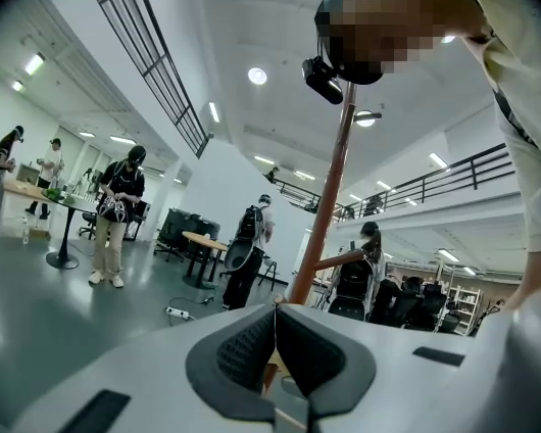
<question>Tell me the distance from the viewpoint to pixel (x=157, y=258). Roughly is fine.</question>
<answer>Looks like 2.83 m.</answer>
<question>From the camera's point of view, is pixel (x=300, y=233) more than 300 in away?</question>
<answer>No.</answer>
